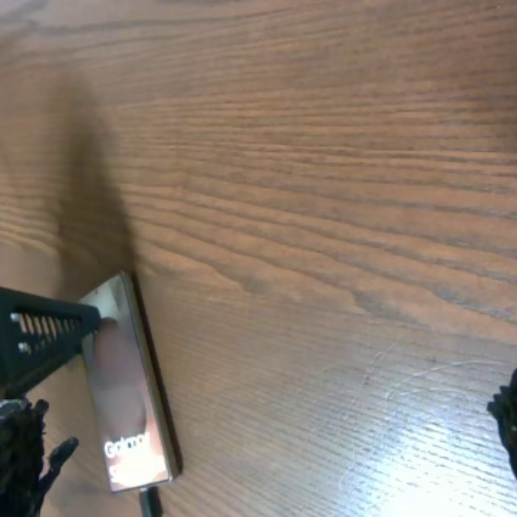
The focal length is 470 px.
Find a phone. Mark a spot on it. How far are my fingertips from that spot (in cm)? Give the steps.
Where the fingertips would meet: pixel (253, 427), depth ≈ 9.5 cm
Phone: pixel (135, 432), depth ≈ 35.3 cm
Ahead = object depth - fingertip depth = 35.3 - 9.5 = 25.8 cm
Right of the fingertips ≈ -9.0 cm
Down from the fingertips ≈ 10.0 cm
Total distance = sqrt(ahead^2 + right^2 + down^2) = sqrt(25.8^2 + (-9.0)^2 + 10.0^2) = 29.1 cm
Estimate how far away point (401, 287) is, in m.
0.252
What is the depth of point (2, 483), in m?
0.083
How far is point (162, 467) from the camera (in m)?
0.333
